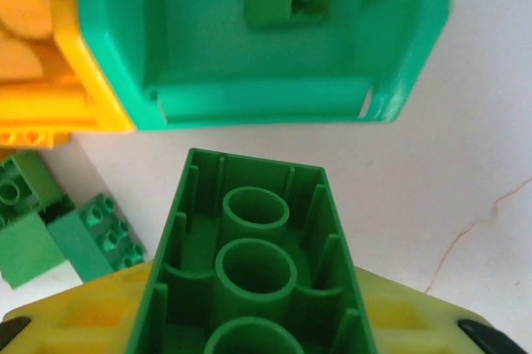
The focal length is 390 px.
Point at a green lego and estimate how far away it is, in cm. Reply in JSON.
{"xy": [90, 236], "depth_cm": 19.6}
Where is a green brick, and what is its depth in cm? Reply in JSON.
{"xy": [22, 249], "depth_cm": 20.1}
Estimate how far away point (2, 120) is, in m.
0.19
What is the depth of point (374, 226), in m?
0.21
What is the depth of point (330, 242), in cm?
7.9
